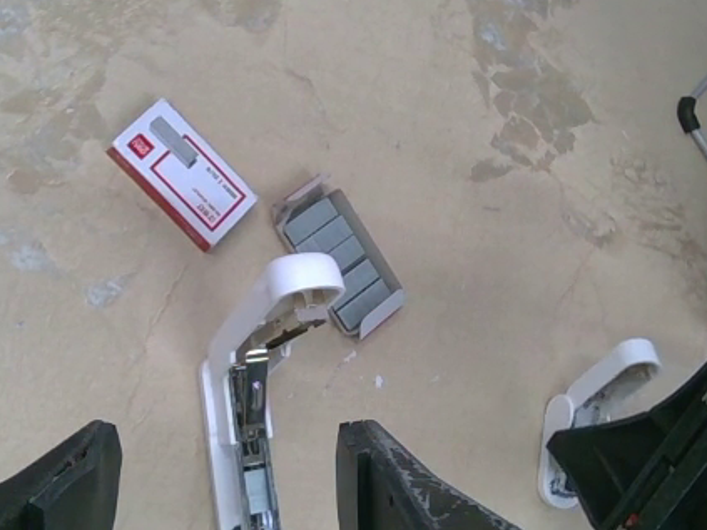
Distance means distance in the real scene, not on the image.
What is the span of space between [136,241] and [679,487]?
0.889 feet

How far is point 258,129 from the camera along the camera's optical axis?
1.268 feet

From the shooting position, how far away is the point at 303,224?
382mm

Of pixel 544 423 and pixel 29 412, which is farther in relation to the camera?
pixel 544 423

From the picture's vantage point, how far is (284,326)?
0.285 meters

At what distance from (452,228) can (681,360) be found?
202 mm

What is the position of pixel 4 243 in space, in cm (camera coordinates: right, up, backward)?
(-16.0, 1.0, -31.4)

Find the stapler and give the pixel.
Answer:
[592, 410]

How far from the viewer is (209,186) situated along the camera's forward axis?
350 mm

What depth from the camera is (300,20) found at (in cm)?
41.1

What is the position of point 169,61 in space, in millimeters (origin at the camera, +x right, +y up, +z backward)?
(-95, 105, -369)

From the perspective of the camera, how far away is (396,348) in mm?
405

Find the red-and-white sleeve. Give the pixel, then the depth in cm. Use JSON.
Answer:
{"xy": [181, 173], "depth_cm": 34.4}

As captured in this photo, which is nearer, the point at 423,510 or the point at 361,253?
the point at 423,510

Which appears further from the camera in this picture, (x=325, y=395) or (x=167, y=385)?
(x=325, y=395)

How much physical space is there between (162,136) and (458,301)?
0.195m

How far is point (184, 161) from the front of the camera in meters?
0.346

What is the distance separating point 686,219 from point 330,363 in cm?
30.3

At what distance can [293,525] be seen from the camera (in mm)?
358
